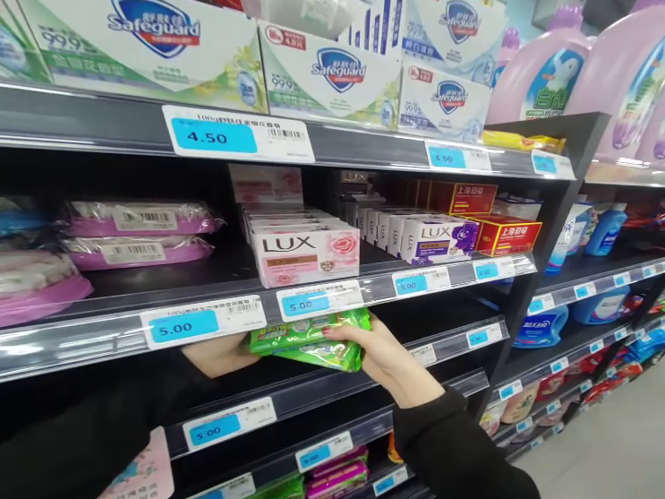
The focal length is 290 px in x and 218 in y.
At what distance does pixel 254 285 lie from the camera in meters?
0.28

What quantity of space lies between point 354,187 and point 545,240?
1.097 feet

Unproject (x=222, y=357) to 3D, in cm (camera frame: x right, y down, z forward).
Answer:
(-10.7, 14.5, 31.2)

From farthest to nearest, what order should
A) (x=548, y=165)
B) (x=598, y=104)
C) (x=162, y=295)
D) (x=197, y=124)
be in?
(x=598, y=104) > (x=548, y=165) > (x=162, y=295) > (x=197, y=124)

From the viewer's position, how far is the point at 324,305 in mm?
285

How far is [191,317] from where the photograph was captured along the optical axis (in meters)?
0.26

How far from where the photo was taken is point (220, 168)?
43.0 cm

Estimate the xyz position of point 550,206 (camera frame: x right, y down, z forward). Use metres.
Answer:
(0.306, -0.084, 0.358)

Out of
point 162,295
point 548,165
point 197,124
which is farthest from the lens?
point 548,165

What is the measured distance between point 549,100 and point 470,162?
34.3 centimetres

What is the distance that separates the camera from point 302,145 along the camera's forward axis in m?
0.22

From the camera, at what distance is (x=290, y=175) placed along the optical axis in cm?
45.1

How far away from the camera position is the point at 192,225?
0.36 m

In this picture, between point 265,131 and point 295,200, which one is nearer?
point 265,131

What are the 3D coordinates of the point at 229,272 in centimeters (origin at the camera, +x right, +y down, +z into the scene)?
(-11.5, 3.8, 37.4)

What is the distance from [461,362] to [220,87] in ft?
2.38

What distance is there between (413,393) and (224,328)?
0.602 feet

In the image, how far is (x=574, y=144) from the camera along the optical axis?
0.33m

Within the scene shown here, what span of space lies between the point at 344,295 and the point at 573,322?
1.06 m

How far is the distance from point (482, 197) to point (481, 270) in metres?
0.17

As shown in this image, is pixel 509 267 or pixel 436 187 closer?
pixel 509 267

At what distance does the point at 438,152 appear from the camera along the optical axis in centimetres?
26.1
